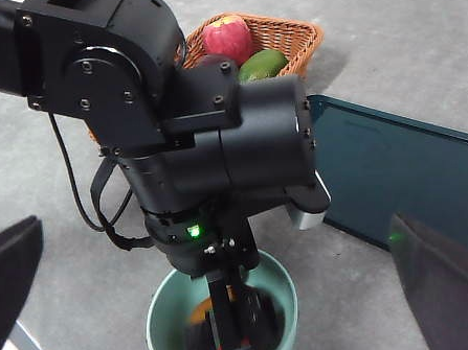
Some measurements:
Q: If the gripper moves 23 in in the direction it points, is it still short of the dark flat plate at pixel (417, 182), or not? Yes or no?
A: No.
Q: To get my fingers lined up with the bowl at pixel (160, 327), which way and how far do I move sideways?
A: 1.8 in left.
Q: How far should the fingers shift up or down, in the wrist frame, to be in line with the bowl at pixel (160, 327)?
A: 8.9 in down.
Q: Determine the axial distance between the fingertips and the bowl at pixel (160, 327).
A: 7.5 in.
Q: quick check: the dark flat plate at pixel (417, 182) left or right of the tool tip
A: Right.
